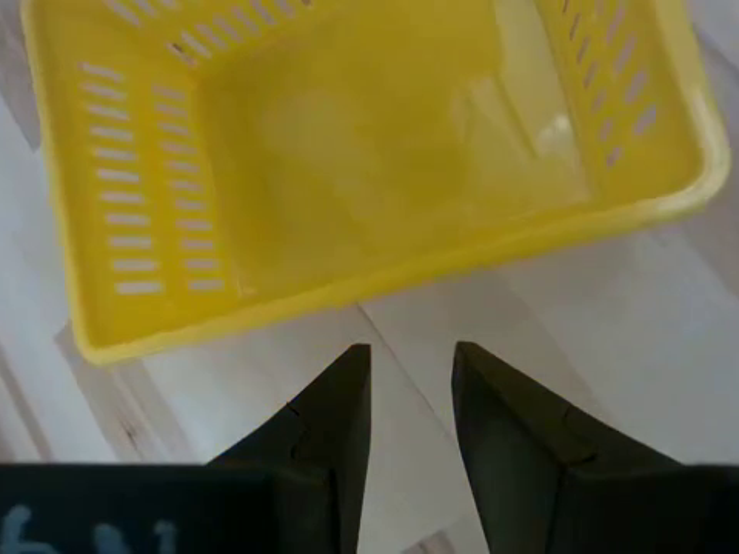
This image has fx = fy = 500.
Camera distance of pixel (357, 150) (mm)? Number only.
169
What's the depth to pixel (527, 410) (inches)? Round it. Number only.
3
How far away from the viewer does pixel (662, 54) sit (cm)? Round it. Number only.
9
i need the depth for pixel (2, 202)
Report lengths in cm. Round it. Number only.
24
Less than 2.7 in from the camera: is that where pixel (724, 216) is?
No.
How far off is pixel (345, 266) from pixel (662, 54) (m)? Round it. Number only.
0.11
